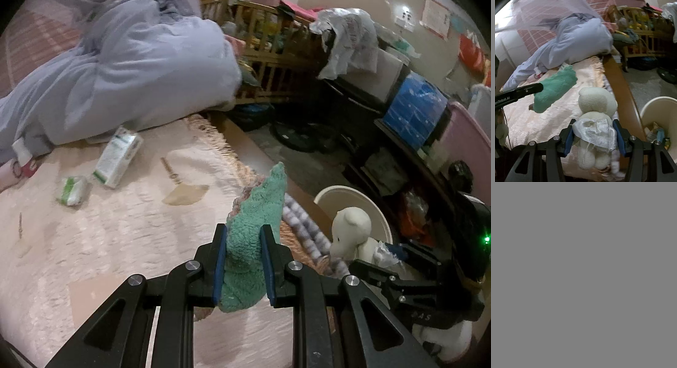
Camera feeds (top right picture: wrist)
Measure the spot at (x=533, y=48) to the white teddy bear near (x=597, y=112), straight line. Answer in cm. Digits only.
193.6
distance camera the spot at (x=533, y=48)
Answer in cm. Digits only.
138.4
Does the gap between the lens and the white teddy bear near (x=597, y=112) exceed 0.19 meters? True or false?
false
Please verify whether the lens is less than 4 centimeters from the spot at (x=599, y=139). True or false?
false
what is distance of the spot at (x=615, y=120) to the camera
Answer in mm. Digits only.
101
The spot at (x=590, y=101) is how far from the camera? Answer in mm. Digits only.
109
